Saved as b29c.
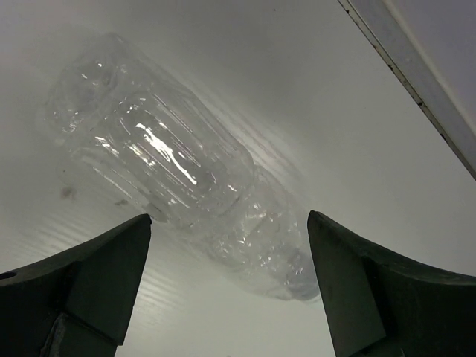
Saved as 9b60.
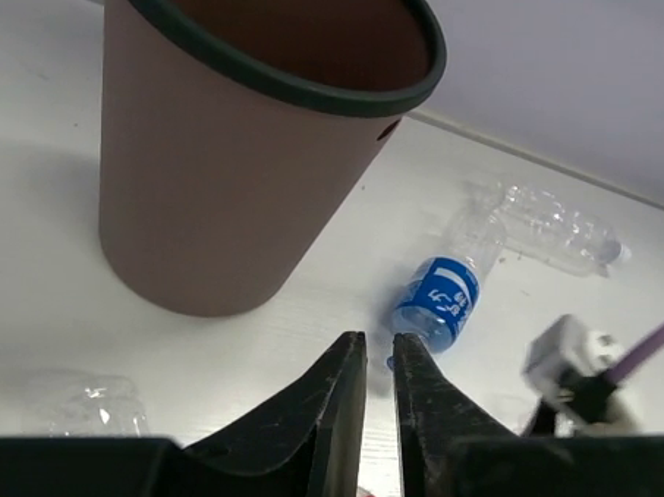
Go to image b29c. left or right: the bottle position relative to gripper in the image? left
